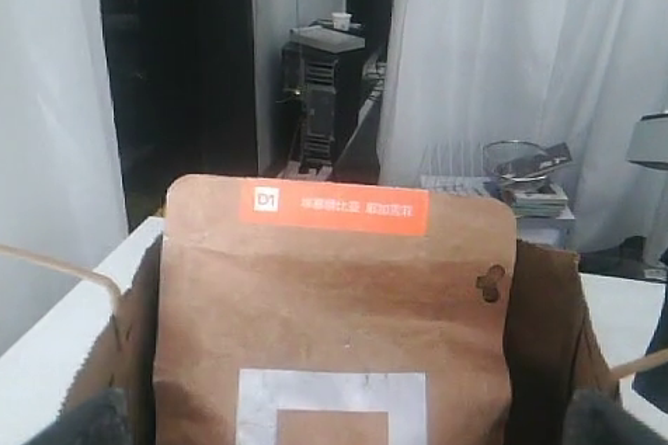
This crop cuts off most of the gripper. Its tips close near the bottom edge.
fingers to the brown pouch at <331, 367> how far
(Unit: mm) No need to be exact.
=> Right now, the brown pouch at <331, 367> is 106 millimeters from the gripper tips.
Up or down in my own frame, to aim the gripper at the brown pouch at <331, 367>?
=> To aim directly at the brown pouch at <331, 367>, the end effector must shift, in its own frame, down.
